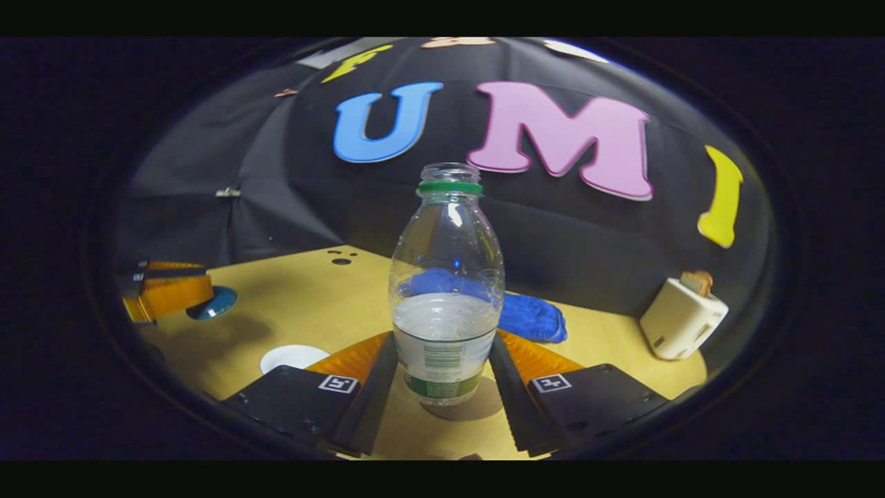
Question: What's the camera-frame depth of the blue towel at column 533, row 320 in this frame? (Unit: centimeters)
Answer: roughly 34.7 cm

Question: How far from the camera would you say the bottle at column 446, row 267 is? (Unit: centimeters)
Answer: roughly 10.0 cm

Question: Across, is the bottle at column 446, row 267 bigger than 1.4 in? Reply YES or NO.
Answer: YES

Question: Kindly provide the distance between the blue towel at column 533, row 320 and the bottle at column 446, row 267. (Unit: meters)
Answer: roughly 0.317 m

